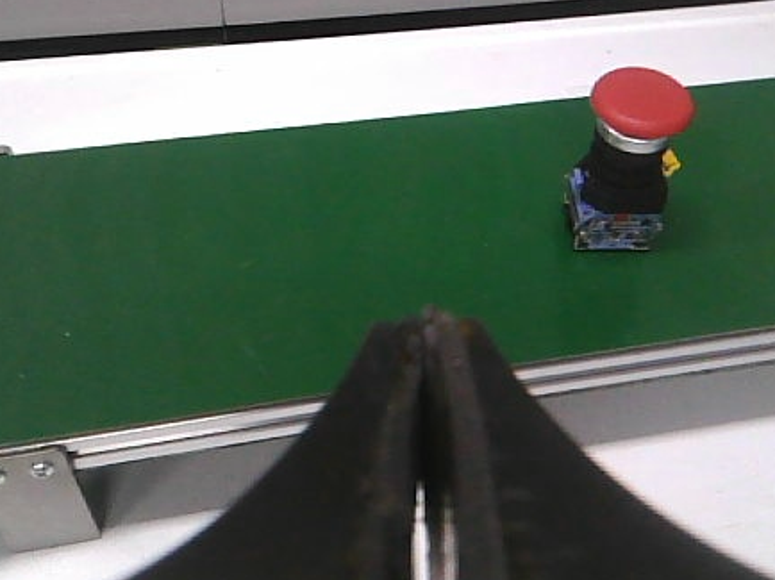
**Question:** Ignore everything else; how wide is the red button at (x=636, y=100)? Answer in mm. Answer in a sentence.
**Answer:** A grasp on the red button at (x=636, y=100) requires a jaw opening of about 38 mm.

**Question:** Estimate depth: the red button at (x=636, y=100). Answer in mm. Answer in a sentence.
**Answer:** The camera is separated from the red button at (x=636, y=100) by 334 mm.

